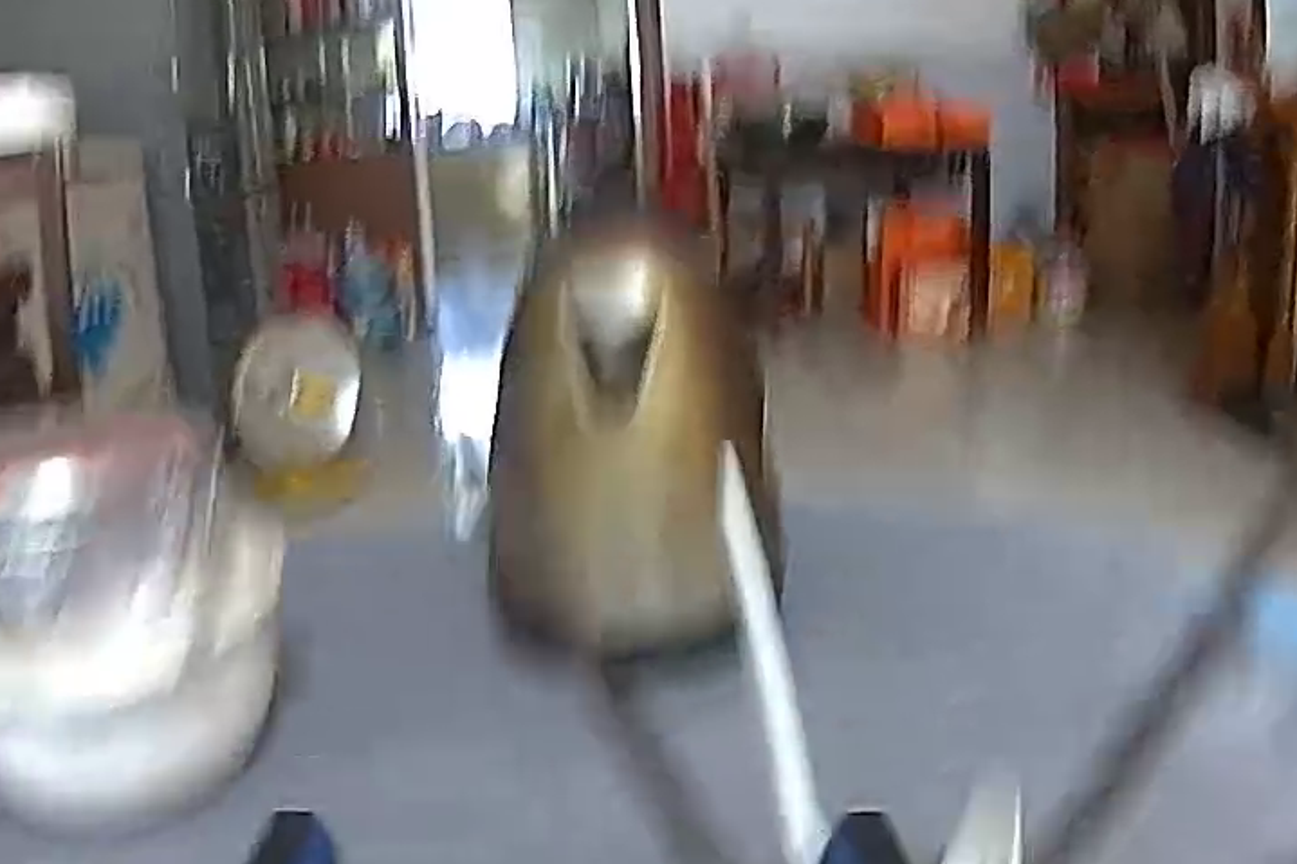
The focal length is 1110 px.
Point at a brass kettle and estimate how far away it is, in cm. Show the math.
Location: (626, 361)
Opposite edges: (595, 220), (647, 653)
Size in the image = sqrt((647 - 595)^2 + (653 - 220)^2) = 436 px
True size: about 21.1 cm
Depth = focal length * true size / size in the image = 1110 * 21.1 / 436 = 53.7 cm
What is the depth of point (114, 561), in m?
0.408
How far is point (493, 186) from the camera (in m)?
4.597
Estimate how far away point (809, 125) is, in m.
3.850
